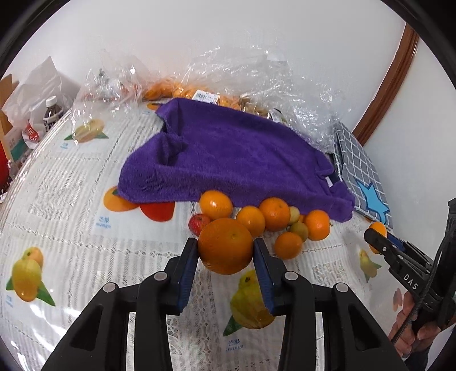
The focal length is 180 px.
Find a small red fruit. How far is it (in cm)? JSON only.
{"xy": [198, 221], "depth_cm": 16.9}
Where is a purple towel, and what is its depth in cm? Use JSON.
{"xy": [246, 156], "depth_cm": 28.4}
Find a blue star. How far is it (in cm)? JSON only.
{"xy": [374, 204], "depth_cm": 33.3}
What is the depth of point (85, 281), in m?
0.106
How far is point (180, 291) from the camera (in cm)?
6.7
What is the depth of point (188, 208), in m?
0.195
